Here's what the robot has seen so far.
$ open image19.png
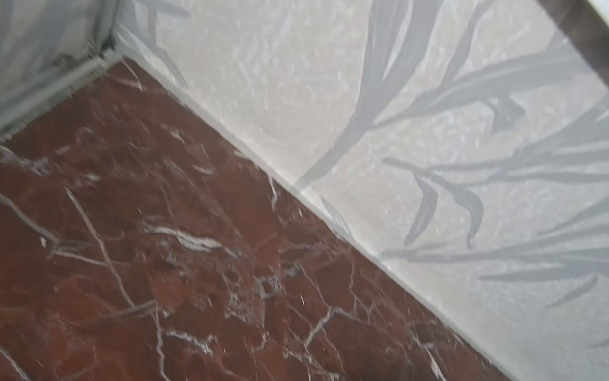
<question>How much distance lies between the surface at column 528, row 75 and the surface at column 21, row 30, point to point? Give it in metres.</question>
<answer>Approx. 0.592m</answer>
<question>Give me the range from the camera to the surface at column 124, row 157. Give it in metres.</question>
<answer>Approx. 0.381m</answer>
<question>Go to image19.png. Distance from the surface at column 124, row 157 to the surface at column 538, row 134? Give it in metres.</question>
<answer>Approx. 0.520m</answer>
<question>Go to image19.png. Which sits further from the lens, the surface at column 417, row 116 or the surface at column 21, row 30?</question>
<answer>The surface at column 417, row 116</answer>
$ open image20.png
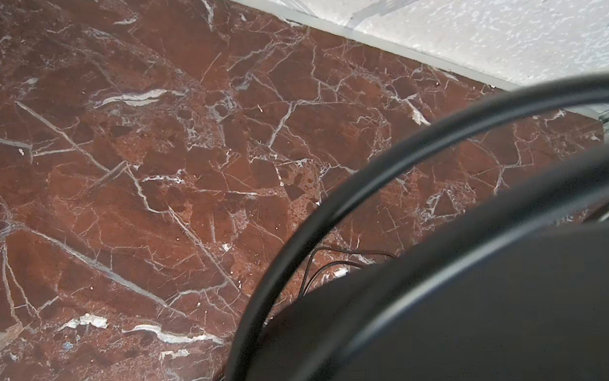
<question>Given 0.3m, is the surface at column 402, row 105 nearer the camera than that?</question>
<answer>No</answer>
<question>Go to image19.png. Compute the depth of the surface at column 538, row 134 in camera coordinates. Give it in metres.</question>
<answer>Approx. 0.490m</answer>
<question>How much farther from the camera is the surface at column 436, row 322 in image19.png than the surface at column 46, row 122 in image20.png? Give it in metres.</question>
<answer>0.277m</answer>
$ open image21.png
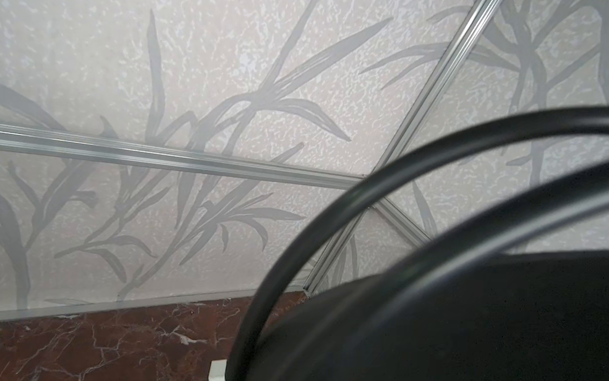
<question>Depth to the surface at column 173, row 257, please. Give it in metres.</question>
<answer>Approx. 0.753m</answer>
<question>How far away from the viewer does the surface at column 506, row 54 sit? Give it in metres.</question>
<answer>Approx. 0.785m</answer>
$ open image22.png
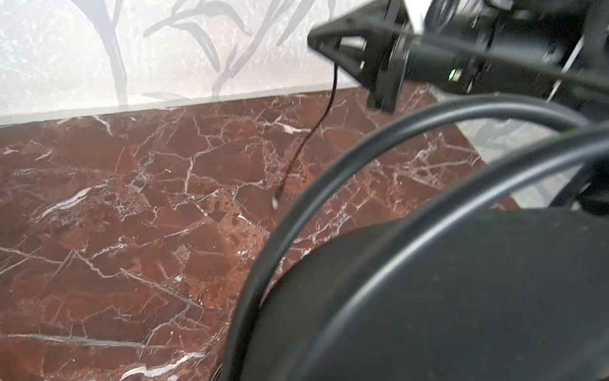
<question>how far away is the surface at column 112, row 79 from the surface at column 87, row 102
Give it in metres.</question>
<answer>Approx. 0.073m</answer>
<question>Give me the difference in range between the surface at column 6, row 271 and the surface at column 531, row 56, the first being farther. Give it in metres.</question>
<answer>Approx. 0.099m</answer>
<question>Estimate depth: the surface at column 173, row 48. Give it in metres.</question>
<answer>Approx. 0.636m</answer>
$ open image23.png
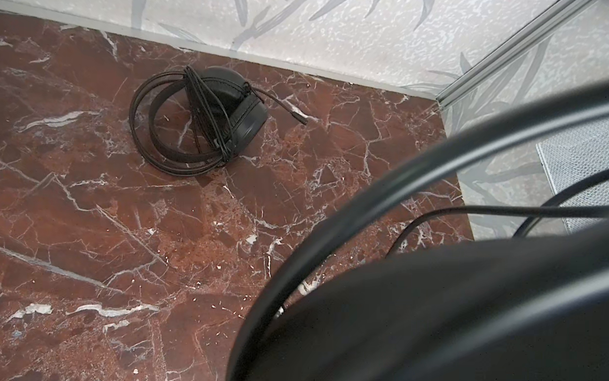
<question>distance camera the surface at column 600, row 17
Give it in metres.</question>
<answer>Approx. 0.776m</answer>
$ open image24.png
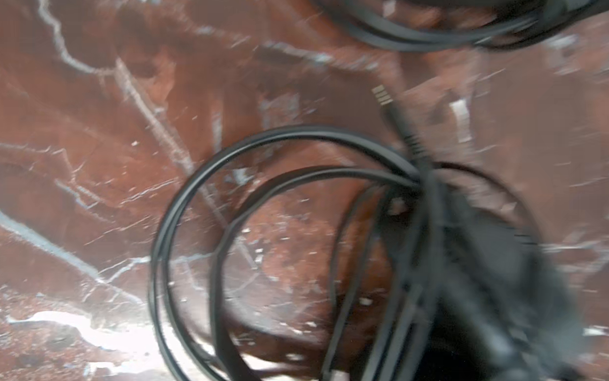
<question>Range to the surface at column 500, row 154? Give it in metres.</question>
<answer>Approx. 0.269m</answer>
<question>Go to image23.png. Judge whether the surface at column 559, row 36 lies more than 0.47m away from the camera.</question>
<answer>Yes</answer>
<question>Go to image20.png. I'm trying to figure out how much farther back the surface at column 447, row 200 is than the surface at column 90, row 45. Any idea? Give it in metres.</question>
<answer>Approx. 0.188m</answer>
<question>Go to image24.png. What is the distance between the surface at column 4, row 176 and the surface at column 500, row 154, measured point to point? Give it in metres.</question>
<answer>Approx. 0.319m</answer>
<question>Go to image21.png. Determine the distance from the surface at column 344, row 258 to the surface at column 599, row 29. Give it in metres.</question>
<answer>Approx. 0.672m</answer>
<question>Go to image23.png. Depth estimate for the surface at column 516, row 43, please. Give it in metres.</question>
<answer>Approx. 0.880m</answer>
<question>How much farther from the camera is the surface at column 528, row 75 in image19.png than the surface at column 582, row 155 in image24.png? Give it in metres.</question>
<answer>0.157m</answer>
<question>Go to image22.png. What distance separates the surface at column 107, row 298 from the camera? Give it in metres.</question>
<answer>Approx. 0.434m</answer>
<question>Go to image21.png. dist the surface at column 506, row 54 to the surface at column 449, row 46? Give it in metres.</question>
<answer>Approx. 0.111m</answer>
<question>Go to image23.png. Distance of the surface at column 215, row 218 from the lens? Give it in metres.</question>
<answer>Approx. 0.558m</answer>
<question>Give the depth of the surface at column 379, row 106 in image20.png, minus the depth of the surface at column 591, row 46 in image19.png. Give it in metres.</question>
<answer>0.171m</answer>
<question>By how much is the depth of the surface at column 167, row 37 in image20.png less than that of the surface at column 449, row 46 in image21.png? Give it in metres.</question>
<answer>0.372m</answer>
